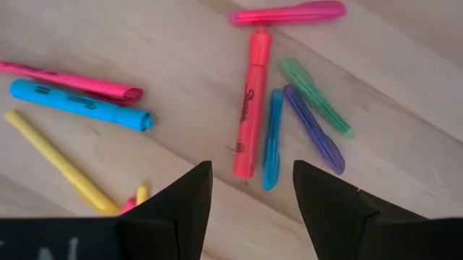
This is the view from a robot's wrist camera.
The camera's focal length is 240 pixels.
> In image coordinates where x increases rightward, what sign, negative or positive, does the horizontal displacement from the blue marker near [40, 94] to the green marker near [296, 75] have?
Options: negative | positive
positive
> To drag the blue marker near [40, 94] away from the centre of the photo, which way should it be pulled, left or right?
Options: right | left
left
